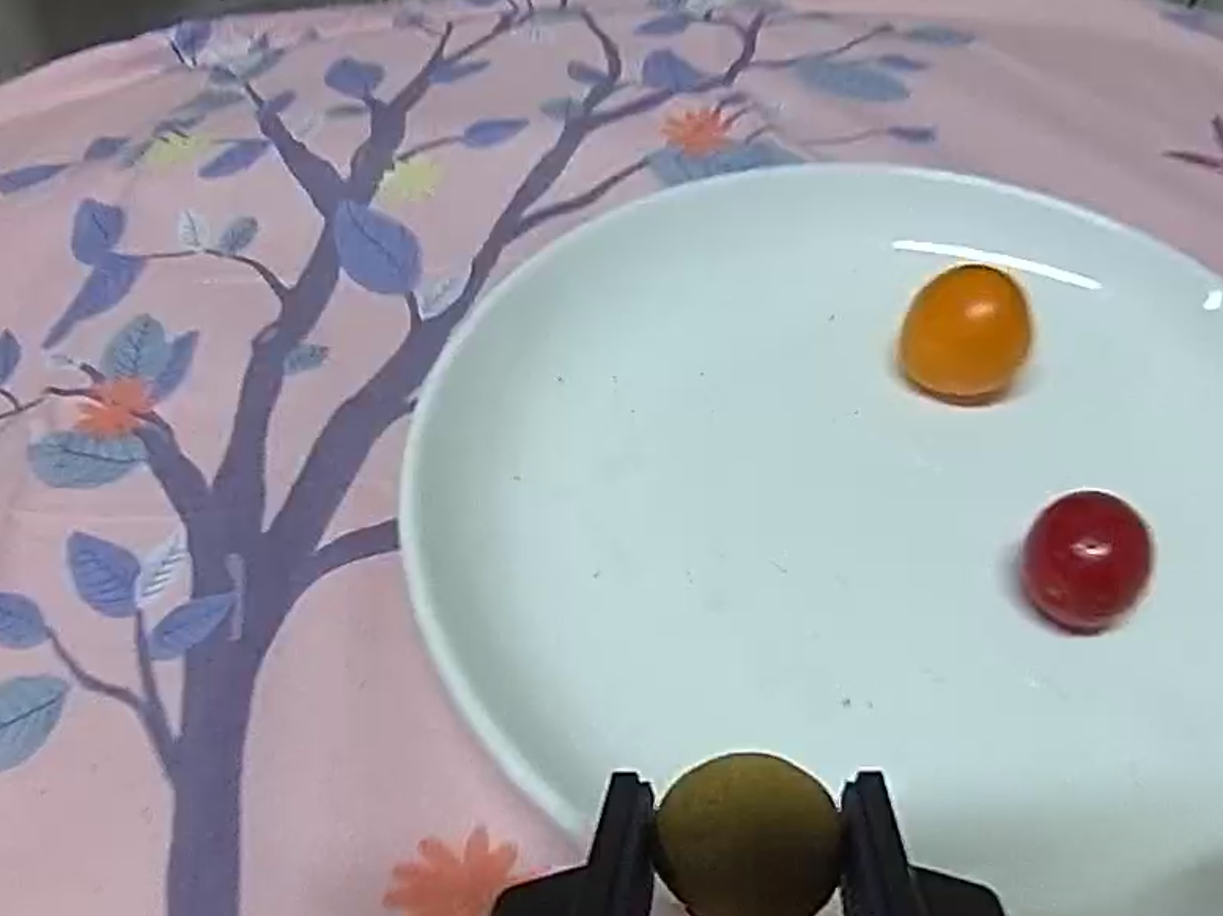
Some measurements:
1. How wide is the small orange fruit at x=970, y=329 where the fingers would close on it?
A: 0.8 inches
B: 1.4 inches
B
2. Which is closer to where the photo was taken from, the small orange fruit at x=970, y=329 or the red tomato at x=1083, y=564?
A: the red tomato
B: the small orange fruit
A
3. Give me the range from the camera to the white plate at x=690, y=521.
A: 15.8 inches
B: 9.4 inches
B
